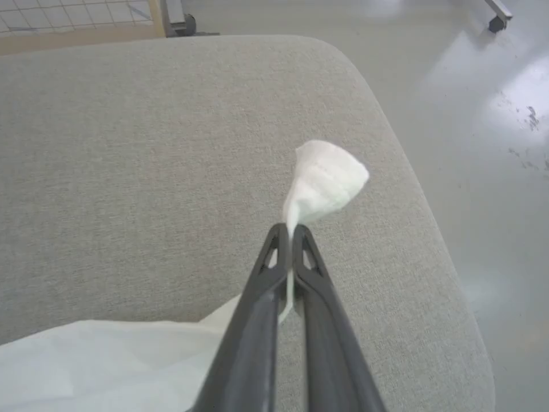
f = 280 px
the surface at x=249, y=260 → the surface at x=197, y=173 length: 90 mm
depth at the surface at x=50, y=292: 197 mm
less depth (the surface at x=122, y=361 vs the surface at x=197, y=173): the surface at x=122, y=361
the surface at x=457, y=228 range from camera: 665 mm
